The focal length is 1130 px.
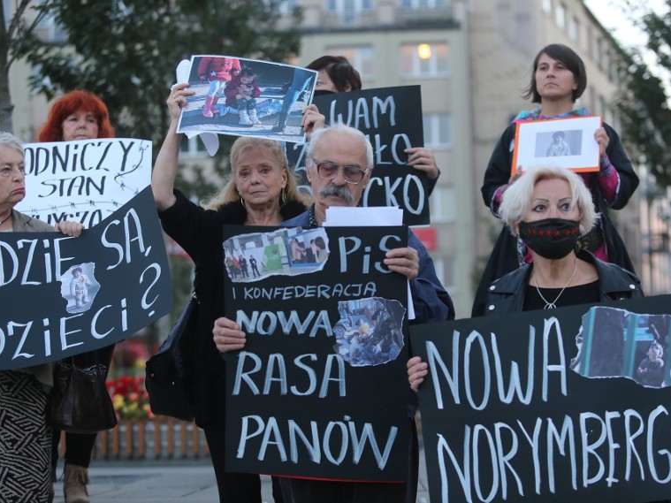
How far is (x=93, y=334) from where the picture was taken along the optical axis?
4.79 m

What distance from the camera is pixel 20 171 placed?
197 inches

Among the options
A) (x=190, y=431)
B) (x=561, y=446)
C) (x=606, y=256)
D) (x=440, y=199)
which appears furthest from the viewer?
(x=440, y=199)

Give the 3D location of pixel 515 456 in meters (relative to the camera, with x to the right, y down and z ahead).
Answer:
(0.63, 0.72, 3.97)

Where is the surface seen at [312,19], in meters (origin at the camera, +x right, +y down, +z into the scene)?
(-0.90, -9.10, 44.57)

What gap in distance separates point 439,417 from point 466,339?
0.29 meters

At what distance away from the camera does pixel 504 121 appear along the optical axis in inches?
1764

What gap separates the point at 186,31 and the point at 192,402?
39.9ft

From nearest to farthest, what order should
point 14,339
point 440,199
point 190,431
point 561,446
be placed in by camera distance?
point 561,446
point 14,339
point 190,431
point 440,199

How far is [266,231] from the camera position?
13.9ft

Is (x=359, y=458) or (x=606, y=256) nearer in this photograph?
(x=359, y=458)

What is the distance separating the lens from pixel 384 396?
419cm

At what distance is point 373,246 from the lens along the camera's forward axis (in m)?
4.16

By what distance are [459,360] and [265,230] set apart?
863mm

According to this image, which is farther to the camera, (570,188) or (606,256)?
(606,256)

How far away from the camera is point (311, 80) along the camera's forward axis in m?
5.10

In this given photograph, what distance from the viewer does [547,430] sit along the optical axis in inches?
157

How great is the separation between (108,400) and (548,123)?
8.42 feet

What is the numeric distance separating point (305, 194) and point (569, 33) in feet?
158

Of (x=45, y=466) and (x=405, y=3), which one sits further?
(x=405, y=3)

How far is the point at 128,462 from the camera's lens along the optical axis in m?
12.6

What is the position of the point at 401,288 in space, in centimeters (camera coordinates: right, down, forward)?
(24, 14, 417)

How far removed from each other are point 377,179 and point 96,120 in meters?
1.78
